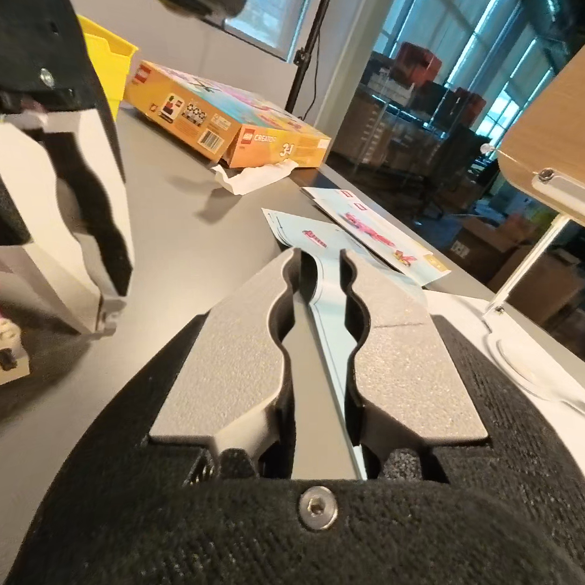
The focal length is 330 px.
How big is the depth gap between the spot at pixel column 244, row 9 and the spot at pixel column 211, row 435 (centimetres)? Answer: 266.4
Tell me the distance from the camera to the spot at pixel column 60, row 262. Measure in centimetres. Answer: 14.8
Would you say the spot at pixel column 477, row 239 sits under 160 cm away from the camera? True or false? Answer: false
What's the range from the camera to the spot at pixel column 88, row 330 (centimetres)? Answer: 17.7
